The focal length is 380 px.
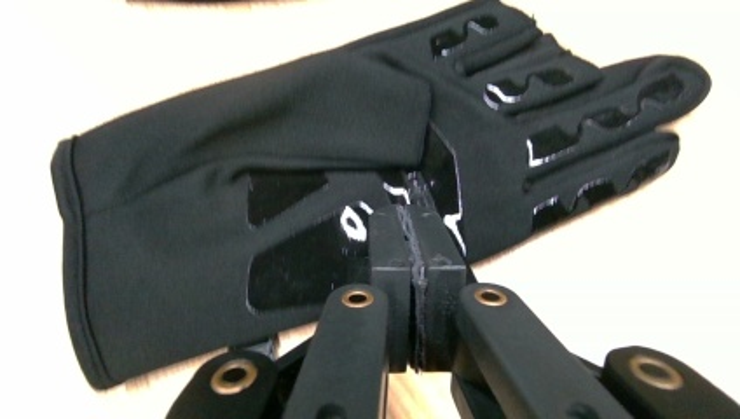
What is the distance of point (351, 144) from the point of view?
119mm

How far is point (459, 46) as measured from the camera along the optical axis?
0.487ft

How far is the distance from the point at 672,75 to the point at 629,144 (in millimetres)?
43

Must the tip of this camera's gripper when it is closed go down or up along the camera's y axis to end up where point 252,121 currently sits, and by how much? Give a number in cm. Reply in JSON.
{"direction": "up", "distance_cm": 3.5}

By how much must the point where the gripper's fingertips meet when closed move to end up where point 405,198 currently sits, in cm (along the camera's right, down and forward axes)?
(0.2, -1.0, 0.0)

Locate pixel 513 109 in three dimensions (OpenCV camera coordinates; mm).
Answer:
(49, -34, 129)

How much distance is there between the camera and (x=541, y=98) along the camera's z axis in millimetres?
133

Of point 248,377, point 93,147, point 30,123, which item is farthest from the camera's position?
point 30,123

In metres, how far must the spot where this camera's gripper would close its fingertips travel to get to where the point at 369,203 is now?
0.012

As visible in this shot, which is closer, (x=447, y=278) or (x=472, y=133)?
(x=447, y=278)

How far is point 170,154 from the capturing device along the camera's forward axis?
11.8 cm

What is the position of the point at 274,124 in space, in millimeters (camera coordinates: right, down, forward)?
(-31, -27, 123)

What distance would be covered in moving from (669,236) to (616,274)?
2.7cm

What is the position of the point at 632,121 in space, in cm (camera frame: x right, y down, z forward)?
(10.0, -3.3, 14.3)

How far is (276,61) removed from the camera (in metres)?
0.167

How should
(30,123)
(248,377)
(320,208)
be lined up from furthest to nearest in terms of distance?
(30,123), (320,208), (248,377)

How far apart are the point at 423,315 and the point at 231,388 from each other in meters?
0.036

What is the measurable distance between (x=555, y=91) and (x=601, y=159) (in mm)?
29

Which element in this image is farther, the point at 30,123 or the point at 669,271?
the point at 30,123

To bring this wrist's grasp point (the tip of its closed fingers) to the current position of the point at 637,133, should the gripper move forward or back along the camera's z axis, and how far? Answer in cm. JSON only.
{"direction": "forward", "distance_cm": 2.9}

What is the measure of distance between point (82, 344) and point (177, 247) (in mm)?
36

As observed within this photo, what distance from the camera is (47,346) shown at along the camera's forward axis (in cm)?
12.0

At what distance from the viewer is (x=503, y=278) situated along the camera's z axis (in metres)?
0.104

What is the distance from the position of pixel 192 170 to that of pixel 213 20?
0.332ft

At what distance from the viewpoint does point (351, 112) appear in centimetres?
12.5

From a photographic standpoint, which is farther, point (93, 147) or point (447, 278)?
point (93, 147)

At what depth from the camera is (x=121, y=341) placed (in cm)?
9.3
